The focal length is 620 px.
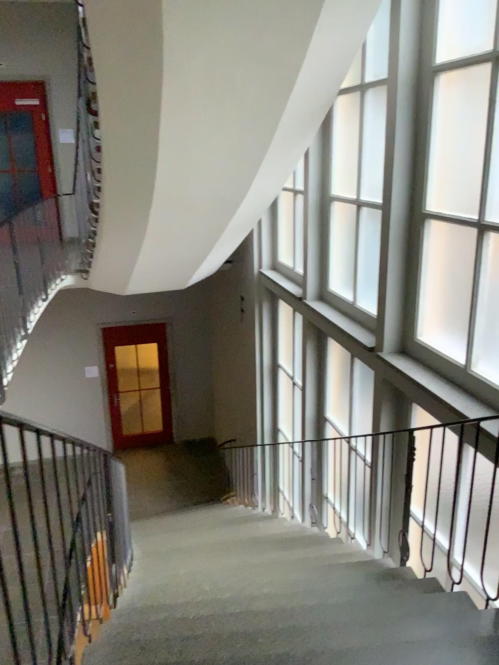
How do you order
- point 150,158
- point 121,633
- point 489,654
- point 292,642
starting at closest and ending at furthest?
point 489,654 < point 292,642 < point 121,633 < point 150,158

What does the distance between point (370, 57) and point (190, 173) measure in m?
1.48

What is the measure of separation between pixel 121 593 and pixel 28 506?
1.71 meters

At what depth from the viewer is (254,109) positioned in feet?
12.6

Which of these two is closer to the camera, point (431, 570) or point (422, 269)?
point (431, 570)

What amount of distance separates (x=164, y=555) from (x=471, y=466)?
2537 millimetres

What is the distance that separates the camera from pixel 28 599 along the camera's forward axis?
1914 millimetres

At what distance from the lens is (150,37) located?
3120 millimetres

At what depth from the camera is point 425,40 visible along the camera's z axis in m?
3.72

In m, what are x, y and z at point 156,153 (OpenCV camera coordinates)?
(-0.63, -1.20, 4.15)

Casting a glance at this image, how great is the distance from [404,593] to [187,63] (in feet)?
9.54

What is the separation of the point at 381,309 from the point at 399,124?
3.91 feet

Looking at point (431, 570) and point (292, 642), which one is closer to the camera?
point (292, 642)

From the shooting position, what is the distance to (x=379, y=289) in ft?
13.7

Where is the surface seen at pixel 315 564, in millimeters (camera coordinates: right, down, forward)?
(407, 1434, 3797)

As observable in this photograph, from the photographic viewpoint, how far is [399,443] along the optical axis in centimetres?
367

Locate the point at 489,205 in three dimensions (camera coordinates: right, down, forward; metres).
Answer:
(1.23, -0.65, 3.18)

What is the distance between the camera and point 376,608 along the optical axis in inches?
104

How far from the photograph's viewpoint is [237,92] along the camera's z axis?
3626mm

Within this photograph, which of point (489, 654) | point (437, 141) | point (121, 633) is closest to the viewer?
point (489, 654)

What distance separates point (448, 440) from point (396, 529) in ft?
3.14

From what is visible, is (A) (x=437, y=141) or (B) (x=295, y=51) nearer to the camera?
(B) (x=295, y=51)

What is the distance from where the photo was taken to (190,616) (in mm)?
2676
